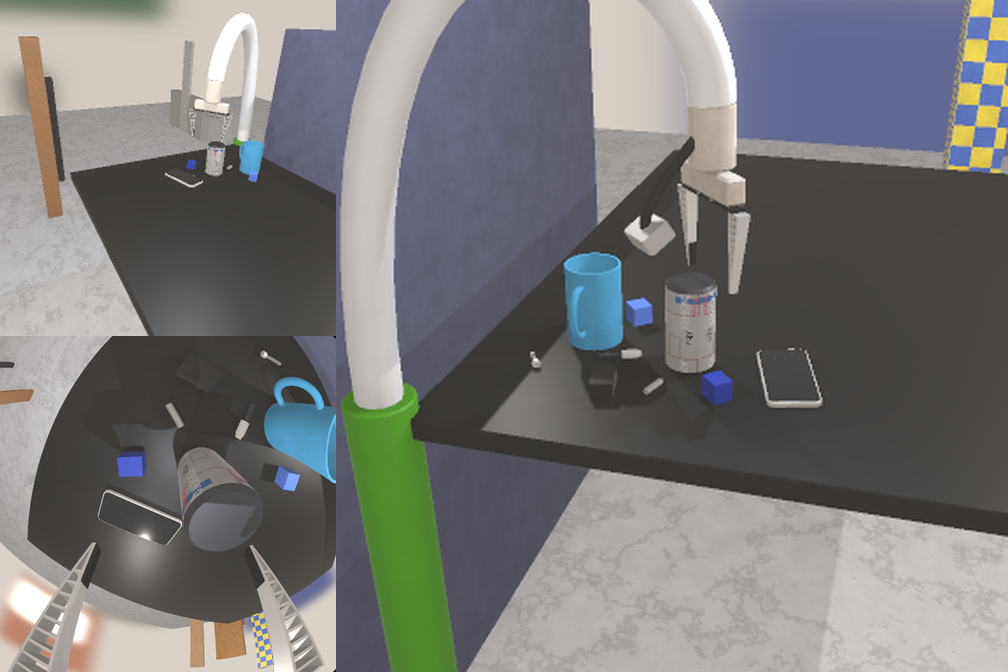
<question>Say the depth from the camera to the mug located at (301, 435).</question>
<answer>0.100 metres.</answer>
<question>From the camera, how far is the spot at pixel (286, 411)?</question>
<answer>0.116 metres.</answer>
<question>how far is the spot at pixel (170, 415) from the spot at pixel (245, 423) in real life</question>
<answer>0.098 metres.</answer>
